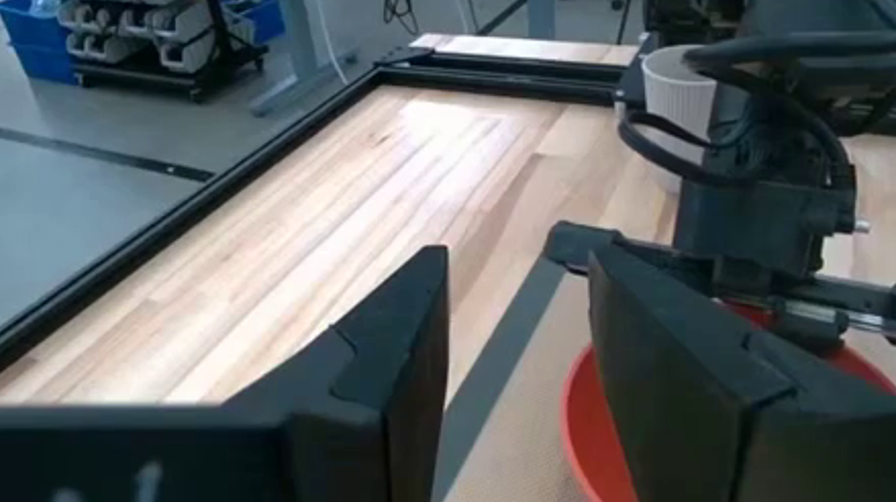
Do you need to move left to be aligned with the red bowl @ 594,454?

no

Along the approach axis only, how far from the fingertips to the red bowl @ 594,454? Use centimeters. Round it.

14 centimeters in the pointing direction.

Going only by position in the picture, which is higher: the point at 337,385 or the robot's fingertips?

The robot's fingertips are higher in the picture.

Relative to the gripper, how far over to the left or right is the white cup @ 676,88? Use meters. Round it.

Just about 0.15 meters to the right.

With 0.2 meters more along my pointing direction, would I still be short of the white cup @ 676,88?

yes

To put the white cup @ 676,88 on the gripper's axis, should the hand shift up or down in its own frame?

Move the gripper down.

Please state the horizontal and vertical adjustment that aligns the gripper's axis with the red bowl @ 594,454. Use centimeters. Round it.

The gripper should go 5 centimeters to the right and 17 centimeters down.

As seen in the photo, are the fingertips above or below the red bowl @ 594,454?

The fingertips appear above the red bowl @ 594,454 in the photo.

